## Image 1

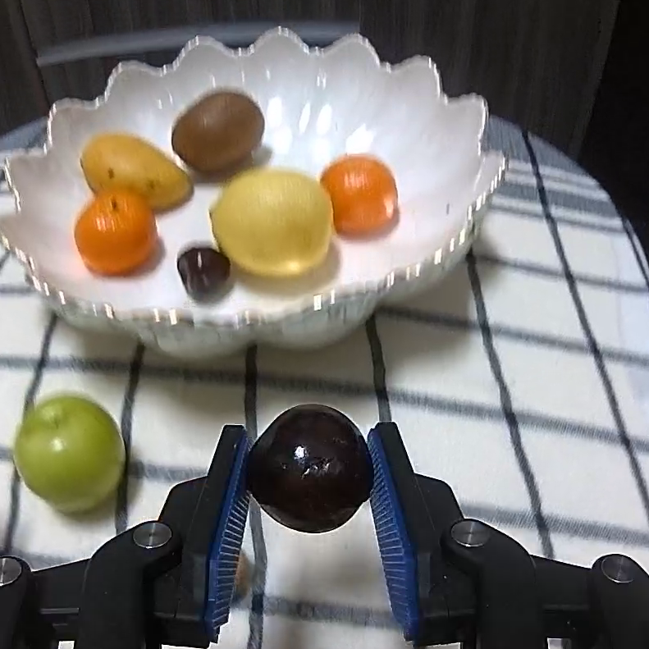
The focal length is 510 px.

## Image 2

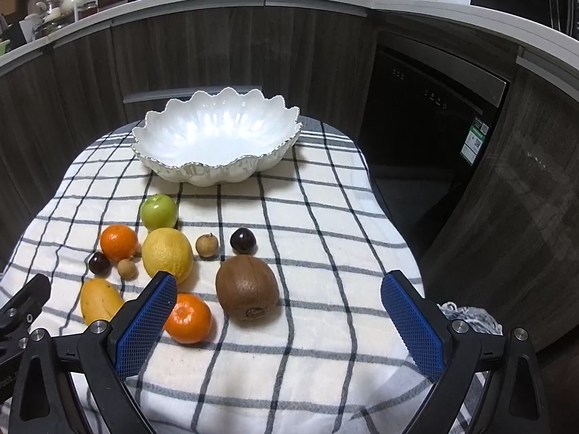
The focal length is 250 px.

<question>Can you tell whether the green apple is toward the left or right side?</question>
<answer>Left</answer>
